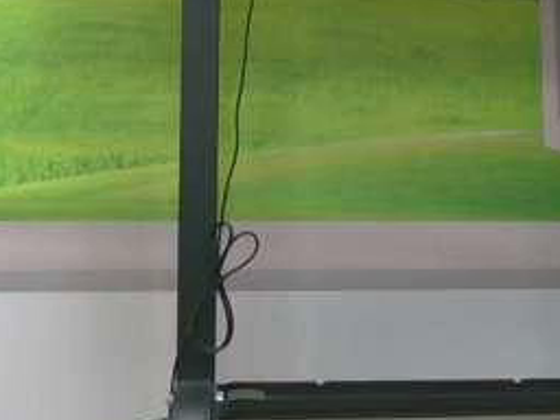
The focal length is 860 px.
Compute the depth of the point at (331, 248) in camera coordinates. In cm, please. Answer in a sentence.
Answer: Seen from the camera, the point at (331, 248) lies at a depth of 103.7 centimeters.
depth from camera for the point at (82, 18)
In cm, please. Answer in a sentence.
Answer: The range from the camera to the point at (82, 18) is 106.8 centimeters.
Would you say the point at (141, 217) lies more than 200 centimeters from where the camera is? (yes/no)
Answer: no
